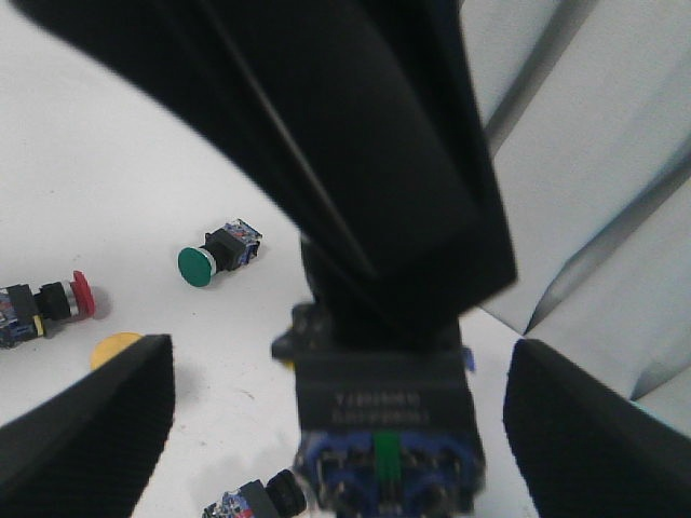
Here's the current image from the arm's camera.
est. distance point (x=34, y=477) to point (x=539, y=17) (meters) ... 0.435
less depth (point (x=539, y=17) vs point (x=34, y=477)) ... point (x=34, y=477)
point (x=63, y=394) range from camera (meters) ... 0.086
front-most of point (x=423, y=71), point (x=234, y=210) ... point (x=423, y=71)
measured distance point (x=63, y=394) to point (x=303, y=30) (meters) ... 0.068
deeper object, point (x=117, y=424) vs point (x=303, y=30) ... point (x=117, y=424)
